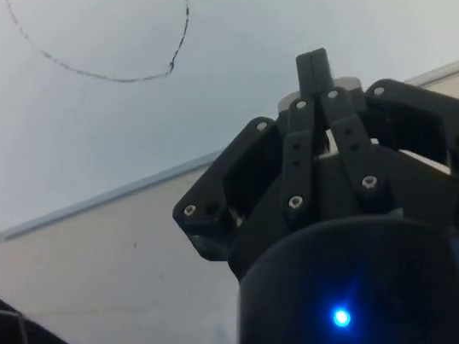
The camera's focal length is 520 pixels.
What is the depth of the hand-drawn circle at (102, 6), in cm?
39.4
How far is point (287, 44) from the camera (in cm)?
44.1
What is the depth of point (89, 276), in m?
0.681
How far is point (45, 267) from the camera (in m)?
0.658
